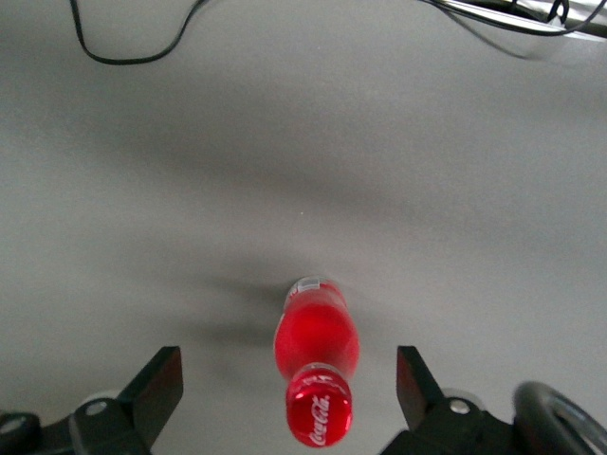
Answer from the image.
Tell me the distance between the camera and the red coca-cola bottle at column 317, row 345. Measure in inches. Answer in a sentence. The distance from the camera to the red coca-cola bottle at column 317, row 345 is 7.4 inches.
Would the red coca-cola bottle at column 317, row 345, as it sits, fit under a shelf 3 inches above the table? no
